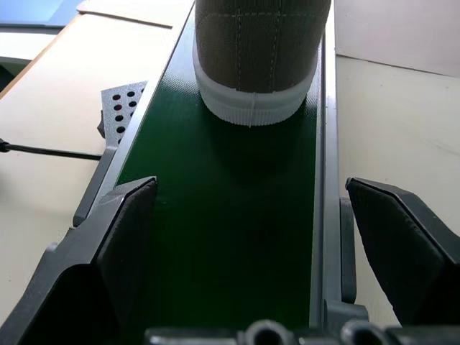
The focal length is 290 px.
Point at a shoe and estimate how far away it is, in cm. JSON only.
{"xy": [256, 47], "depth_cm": 9.9}
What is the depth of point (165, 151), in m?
0.125
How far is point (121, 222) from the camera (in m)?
0.070
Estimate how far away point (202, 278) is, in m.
0.096
